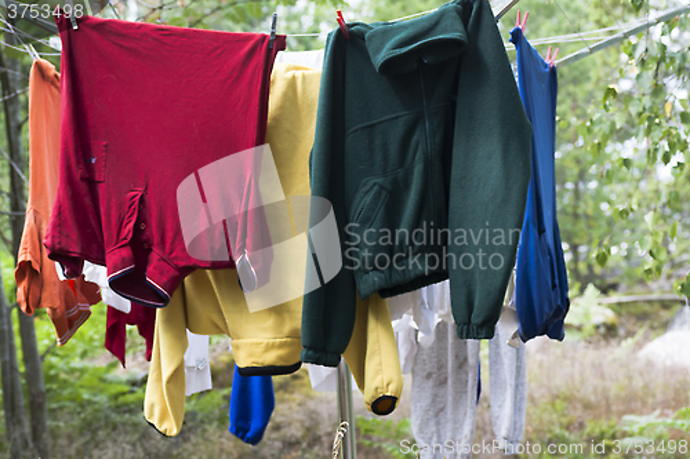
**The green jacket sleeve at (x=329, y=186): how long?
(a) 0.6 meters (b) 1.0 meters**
a

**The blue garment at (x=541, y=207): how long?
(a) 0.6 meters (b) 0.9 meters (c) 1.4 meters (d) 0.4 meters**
a

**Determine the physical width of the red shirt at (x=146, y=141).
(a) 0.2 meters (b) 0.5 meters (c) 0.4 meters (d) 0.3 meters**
b

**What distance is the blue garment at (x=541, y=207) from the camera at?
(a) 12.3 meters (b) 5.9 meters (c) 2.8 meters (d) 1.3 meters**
d

